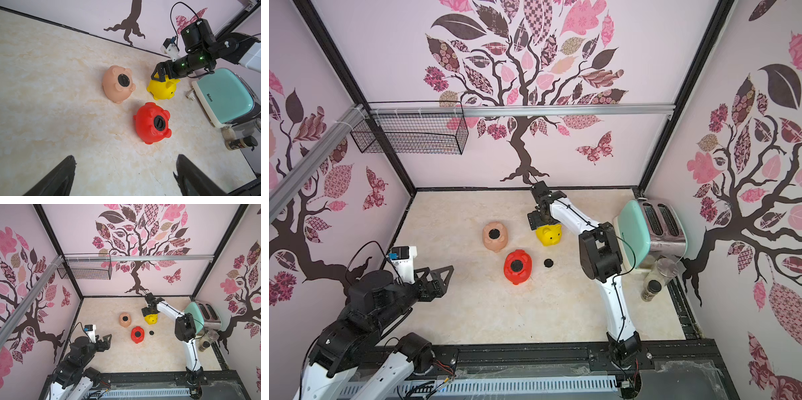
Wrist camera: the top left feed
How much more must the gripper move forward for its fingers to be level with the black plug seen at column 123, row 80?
Roughly 29.1 cm.
